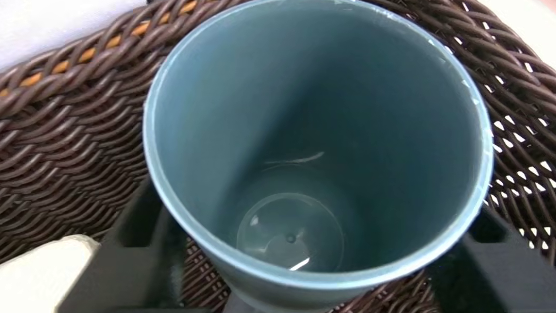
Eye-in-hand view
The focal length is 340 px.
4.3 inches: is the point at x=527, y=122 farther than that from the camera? yep
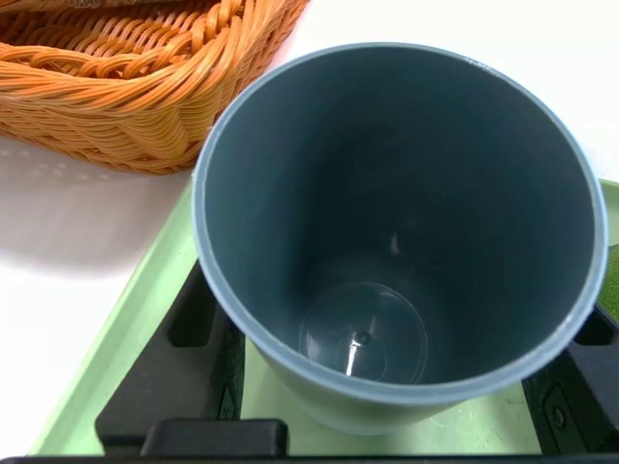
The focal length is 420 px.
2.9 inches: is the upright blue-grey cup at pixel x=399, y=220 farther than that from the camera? yep
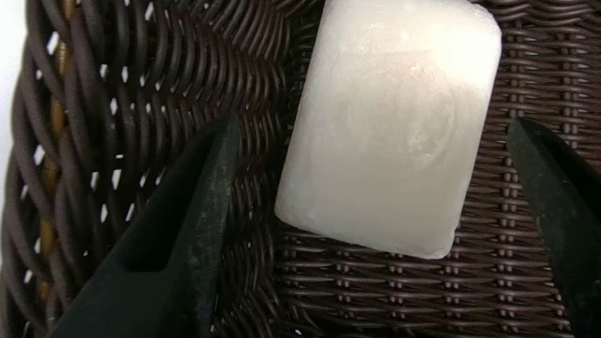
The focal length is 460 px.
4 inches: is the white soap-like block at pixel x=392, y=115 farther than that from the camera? yep
